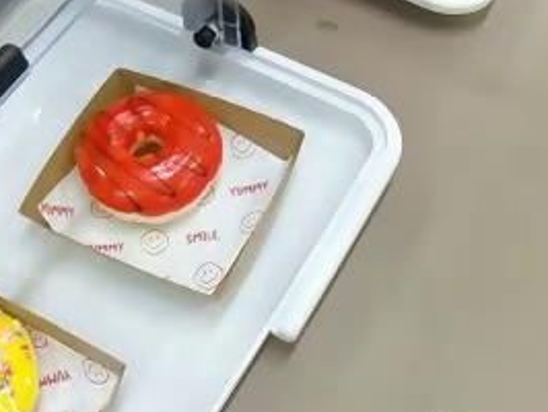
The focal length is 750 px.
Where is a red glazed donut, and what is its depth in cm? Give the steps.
Pixel: (153, 149)
Edges: (100, 203), (198, 105)
Span in the image = sqrt((198 - 100)**2 + (203 - 105)**2) = 139 px
Real span ~ 9.2 cm
Depth = focal length * real span / span in the image = 750 * 9.2 / 139 = 49.6 cm
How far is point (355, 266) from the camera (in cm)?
46.6
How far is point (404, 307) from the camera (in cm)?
45.1
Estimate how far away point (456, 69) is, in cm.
53.6
